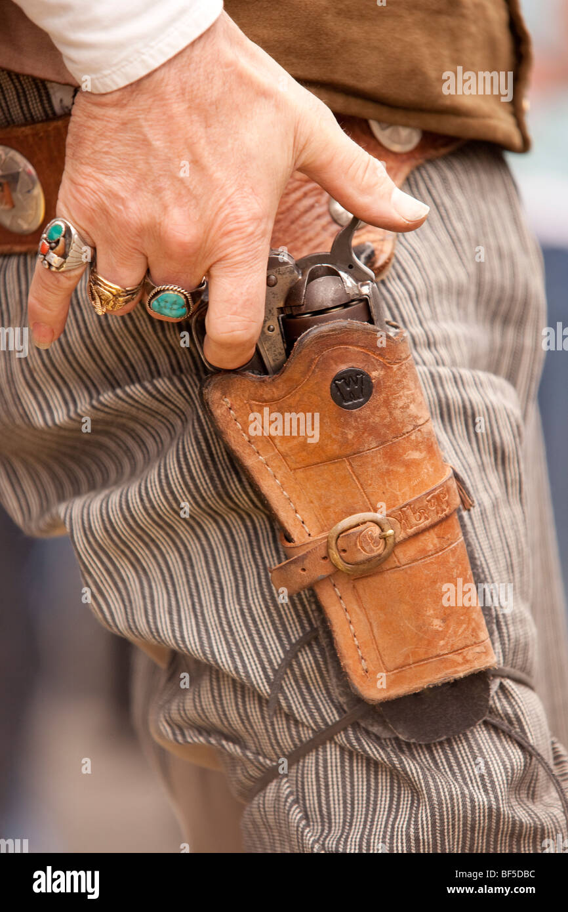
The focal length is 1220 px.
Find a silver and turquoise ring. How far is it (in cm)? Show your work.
Location: (172, 300)
Edge pixels: (144, 299), (200, 300)
Span in pixels = sqrt((200 - 144)^2 + (300 - 299)^2) = 56 px
Real span ≈ 2.2 cm
Distance from the camera = focal length * real span / span in pixels = 1220 * 2.2 / 56 = 47.9 cm
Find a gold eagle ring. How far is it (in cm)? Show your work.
Location: (109, 294)
Edge pixels: (86, 290), (138, 296)
Span in pixels = sqrt((138 - 86)^2 + (296 - 290)^2) = 52 px
Real span ≈ 2.0 cm
Distance from the camera = focal length * real span / span in pixels = 1220 * 2.0 / 52 = 46.9 cm
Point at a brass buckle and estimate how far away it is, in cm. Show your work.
Location: (353, 525)
Edge pixels: (332, 561), (390, 524)
Span in pixels = sqrt((390 - 332)^2 + (561 - 524)^2) = 69 px
Real span ≈ 2.8 cm
Distance from the camera = focal length * real span / span in pixels = 1220 * 2.8 / 69 = 49.5 cm
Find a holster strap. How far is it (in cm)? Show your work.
Location: (368, 537)
Edge pixels: (273, 582), (465, 491)
Span in pixels = sqrt((465 - 273)^2 + (582 - 491)^2) = 212 px
Real span ≈ 8.6 cm
Distance from the camera = focal length * real span / span in pixels = 1220 * 8.6 / 212 = 49.5 cm
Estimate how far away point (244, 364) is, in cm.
49.0
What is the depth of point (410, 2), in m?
0.535
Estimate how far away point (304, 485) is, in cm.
49.6
